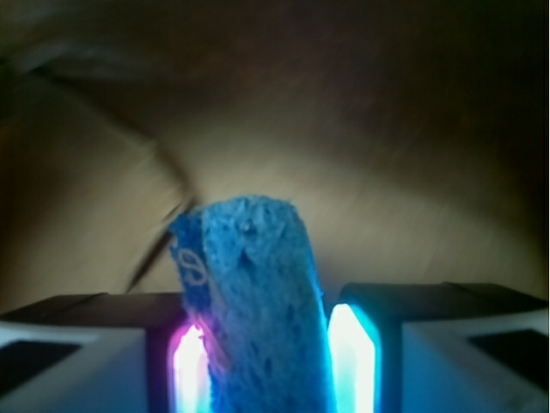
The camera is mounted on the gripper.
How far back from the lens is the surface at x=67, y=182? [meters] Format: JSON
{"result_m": 0.111}
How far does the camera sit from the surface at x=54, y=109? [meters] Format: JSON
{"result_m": 0.114}
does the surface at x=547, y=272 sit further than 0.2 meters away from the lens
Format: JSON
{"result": false}
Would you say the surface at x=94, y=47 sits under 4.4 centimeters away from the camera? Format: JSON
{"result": false}
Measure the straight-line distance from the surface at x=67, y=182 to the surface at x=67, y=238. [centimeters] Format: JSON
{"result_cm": 2.3}
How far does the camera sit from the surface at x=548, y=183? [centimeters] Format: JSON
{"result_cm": 7.9}
